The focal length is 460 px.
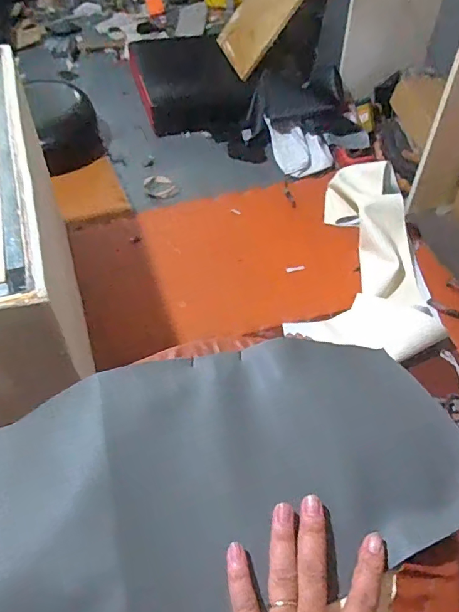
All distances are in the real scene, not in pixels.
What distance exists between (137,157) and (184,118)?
0.194 meters

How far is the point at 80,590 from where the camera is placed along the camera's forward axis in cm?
29.2

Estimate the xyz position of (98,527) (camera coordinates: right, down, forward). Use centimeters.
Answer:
(-9.3, 15.8, 31.6)

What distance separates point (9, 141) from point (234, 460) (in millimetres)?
582

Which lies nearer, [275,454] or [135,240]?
[275,454]

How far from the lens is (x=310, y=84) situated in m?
1.408

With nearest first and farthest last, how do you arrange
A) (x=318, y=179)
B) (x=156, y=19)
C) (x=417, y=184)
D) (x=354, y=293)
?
1. (x=354, y=293)
2. (x=417, y=184)
3. (x=318, y=179)
4. (x=156, y=19)

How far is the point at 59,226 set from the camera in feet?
3.612

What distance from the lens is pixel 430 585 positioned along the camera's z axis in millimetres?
316

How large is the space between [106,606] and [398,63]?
59.52 inches

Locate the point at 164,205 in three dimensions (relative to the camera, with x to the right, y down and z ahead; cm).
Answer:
(-17.2, -26.1, 127.4)

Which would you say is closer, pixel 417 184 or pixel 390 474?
pixel 390 474

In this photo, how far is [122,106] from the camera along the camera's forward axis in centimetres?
153.2

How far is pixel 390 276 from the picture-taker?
1046mm

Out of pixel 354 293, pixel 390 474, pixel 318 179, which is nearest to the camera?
pixel 390 474

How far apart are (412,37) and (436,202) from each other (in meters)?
0.504

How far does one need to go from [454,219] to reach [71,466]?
1123 mm

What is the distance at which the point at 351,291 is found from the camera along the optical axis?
1.067m

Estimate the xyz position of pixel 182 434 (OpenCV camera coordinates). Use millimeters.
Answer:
(-38, 105, 364)

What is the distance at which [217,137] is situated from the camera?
4.736ft

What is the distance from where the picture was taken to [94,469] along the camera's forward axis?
0.341 m

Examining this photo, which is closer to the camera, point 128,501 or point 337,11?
point 128,501

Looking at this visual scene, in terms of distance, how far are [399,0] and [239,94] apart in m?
0.479
